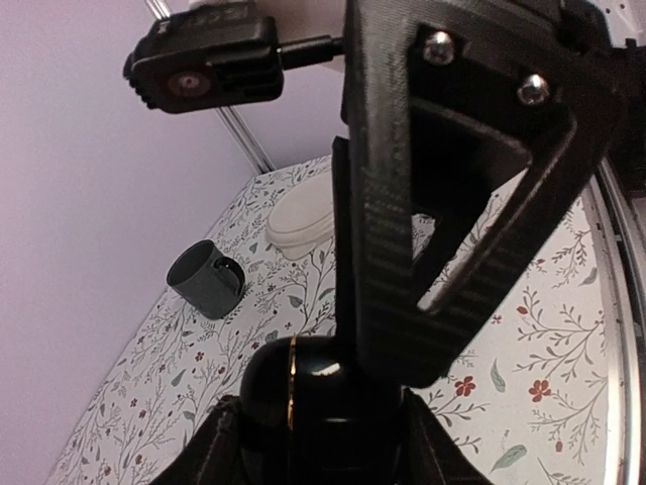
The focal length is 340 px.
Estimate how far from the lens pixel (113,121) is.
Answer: 0.580 m
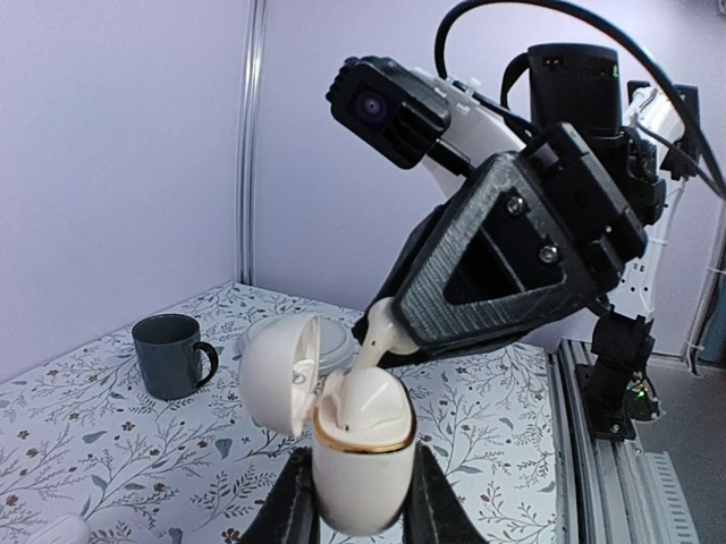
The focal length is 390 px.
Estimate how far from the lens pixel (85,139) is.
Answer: 0.481 m
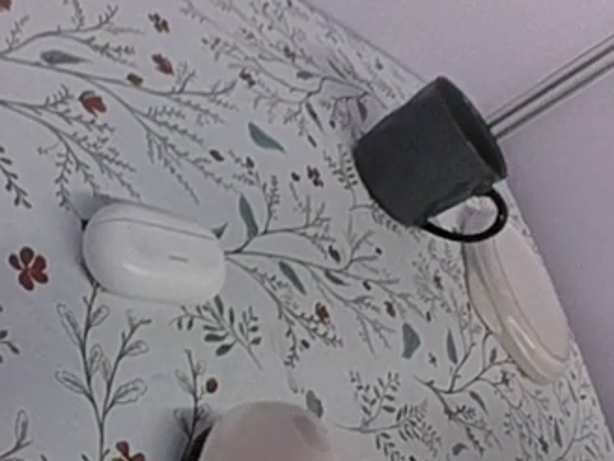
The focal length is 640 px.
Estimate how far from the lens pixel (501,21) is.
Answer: 0.723 m
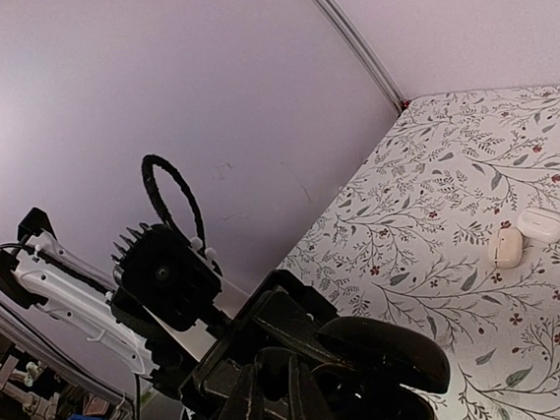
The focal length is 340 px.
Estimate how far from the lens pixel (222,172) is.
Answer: 0.687 m
